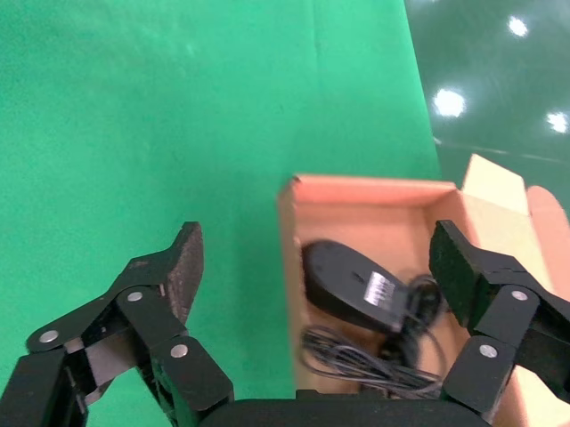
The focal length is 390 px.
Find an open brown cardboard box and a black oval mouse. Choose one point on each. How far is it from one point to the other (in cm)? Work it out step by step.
Open brown cardboard box: pixel (293, 267), depth ~ 32.3 cm
Black oval mouse: pixel (347, 282), depth ~ 32.3 cm
Gap across the image ~ 4.7 cm
Depth gap = 32.3 - 32.3 = 0.0 cm
Distance = sqrt(gap across the image**2 + depth gap**2) = sqrt(4.7**2 + 0.0**2) = 4.7 cm
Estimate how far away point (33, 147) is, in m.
0.31
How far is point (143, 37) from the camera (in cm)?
37.9
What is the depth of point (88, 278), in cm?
28.7
